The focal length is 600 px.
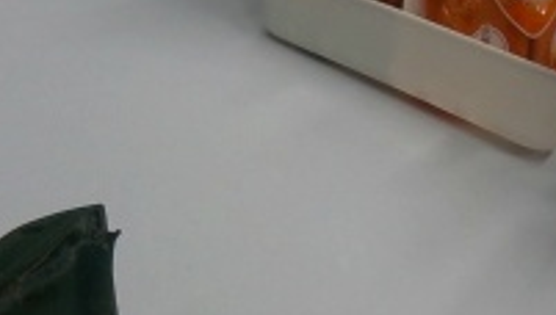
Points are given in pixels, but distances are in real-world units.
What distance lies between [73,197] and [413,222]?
0.145m

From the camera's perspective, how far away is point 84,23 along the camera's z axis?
0.381 m

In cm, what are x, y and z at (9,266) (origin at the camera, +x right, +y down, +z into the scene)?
(-3.1, 1.3, 7.3)

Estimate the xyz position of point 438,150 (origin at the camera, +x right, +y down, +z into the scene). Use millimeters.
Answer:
(90, -4, 330)

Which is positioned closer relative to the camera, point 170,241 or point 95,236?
point 95,236

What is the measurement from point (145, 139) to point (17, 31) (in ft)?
0.403

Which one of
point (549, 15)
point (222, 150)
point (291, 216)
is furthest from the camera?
point (549, 15)

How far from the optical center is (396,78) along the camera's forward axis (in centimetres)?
36.1

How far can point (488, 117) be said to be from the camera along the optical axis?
33.7cm

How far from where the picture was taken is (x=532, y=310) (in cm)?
23.3

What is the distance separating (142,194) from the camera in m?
0.253

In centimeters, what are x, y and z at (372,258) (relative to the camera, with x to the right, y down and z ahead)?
(3.9, 4.2, 24.4)

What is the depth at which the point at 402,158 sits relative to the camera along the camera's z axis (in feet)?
1.040

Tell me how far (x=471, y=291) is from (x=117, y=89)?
0.203 metres

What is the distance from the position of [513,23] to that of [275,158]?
0.531 ft

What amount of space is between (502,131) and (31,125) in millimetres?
243

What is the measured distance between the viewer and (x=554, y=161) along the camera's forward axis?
1.138ft

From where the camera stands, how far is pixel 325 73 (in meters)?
0.387

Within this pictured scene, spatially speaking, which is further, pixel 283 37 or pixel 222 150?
pixel 283 37

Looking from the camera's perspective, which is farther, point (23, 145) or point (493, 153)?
point (493, 153)

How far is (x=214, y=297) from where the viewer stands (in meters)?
0.213

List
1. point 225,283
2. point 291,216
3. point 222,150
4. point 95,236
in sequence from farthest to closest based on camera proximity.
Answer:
point 222,150 > point 291,216 > point 225,283 > point 95,236

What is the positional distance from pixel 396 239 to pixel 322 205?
37mm
